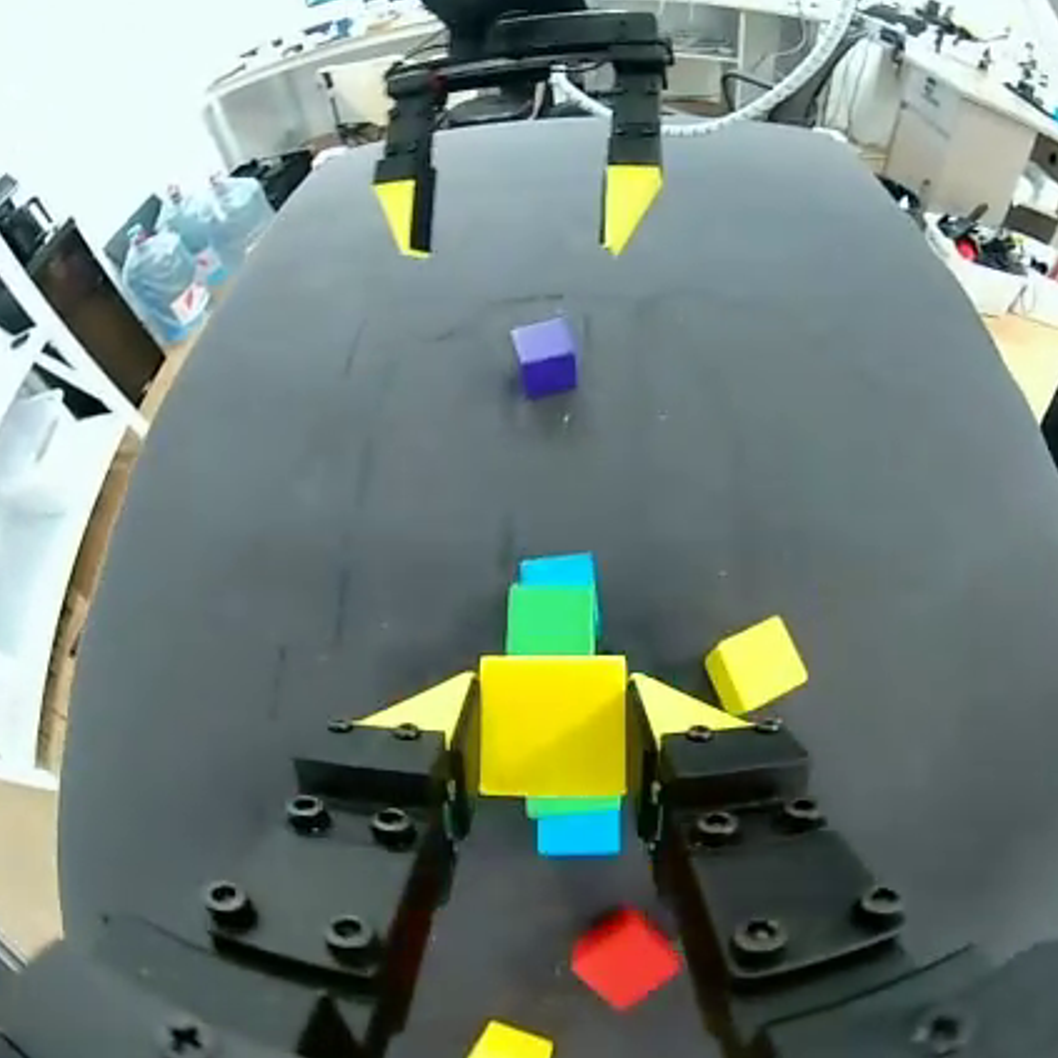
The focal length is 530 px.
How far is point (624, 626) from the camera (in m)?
0.23
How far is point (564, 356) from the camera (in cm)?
28.5
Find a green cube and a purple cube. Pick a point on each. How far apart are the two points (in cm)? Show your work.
Green cube: at (546, 619), depth ≈ 17.9 cm
Purple cube: at (546, 356), depth ≈ 28.2 cm
Difference in the image plane ≈ 11.6 cm
Depth difference = 28.2 - 17.9 = 10.3 cm
Total distance = √(difference in the image plane² + depth difference²) = √(11.6² + 10.3²) = 15.5 cm
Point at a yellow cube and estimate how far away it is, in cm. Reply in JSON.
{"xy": [554, 719], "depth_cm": 10.2}
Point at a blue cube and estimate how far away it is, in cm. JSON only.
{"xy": [581, 834], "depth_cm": 16.1}
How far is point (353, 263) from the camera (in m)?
0.41
